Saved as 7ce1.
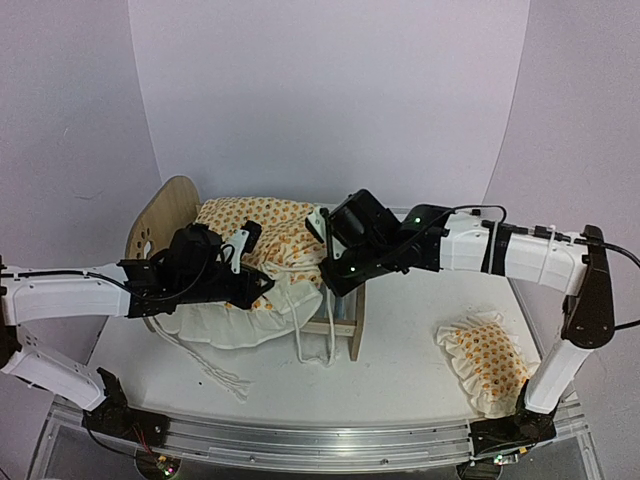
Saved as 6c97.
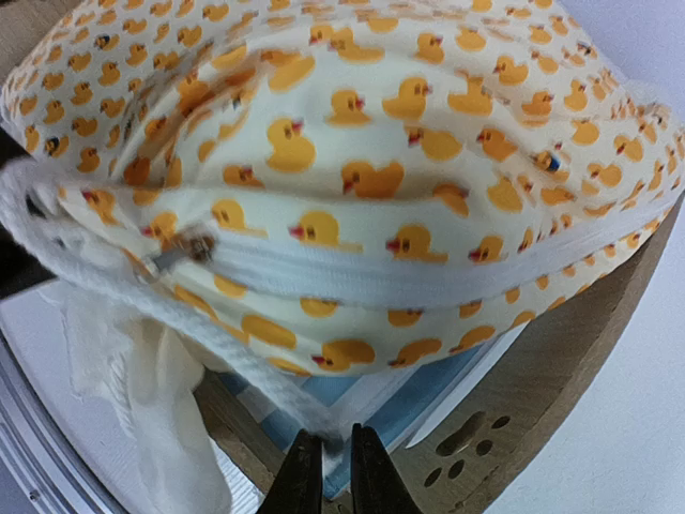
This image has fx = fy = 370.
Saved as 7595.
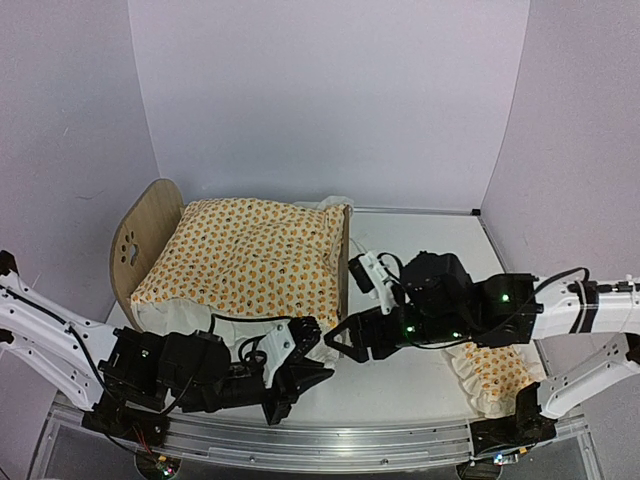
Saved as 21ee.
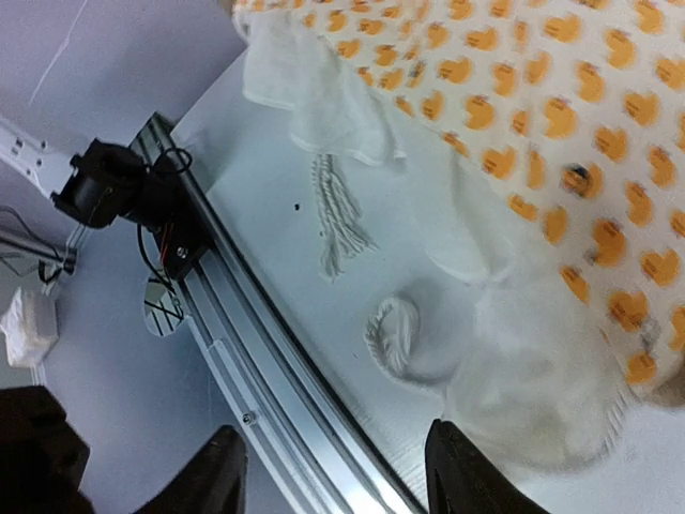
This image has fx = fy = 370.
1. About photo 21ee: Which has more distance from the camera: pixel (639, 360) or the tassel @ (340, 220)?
tassel @ (340, 220)
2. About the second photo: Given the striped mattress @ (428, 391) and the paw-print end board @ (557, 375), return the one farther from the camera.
striped mattress
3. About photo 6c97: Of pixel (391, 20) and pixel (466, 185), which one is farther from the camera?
pixel (391, 20)
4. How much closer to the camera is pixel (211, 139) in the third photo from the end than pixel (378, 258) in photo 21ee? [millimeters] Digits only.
195
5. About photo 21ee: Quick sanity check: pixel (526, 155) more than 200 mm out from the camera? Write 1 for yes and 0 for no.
0
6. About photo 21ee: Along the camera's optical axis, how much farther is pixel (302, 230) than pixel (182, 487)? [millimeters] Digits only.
288
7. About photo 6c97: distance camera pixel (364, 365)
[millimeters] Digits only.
105
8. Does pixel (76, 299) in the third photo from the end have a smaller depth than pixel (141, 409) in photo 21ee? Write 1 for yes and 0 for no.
1
